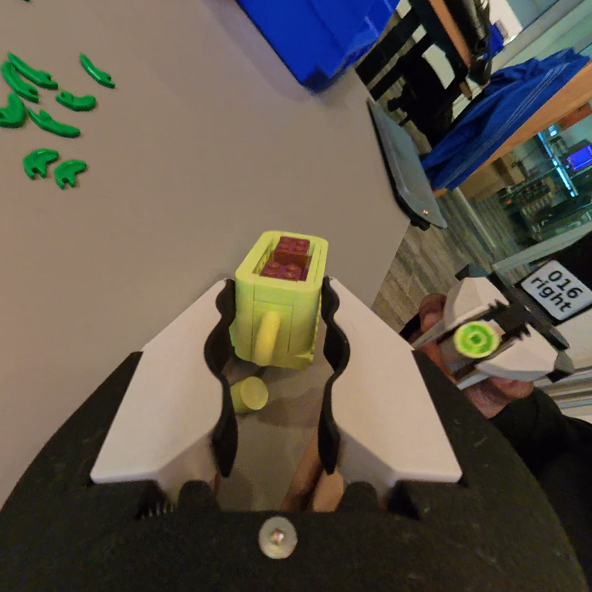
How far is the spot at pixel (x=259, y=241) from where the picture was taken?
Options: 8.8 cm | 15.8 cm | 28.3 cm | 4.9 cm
15.8 cm
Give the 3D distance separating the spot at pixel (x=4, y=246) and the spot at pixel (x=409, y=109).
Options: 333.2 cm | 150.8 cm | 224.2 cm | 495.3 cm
224.2 cm
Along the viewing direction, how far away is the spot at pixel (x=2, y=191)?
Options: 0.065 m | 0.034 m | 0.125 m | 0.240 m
0.125 m
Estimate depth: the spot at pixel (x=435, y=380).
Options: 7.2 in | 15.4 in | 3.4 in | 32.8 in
3.4 in
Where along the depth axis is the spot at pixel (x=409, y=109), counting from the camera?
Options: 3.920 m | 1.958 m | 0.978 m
1.958 m
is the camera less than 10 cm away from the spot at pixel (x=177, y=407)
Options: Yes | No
Yes
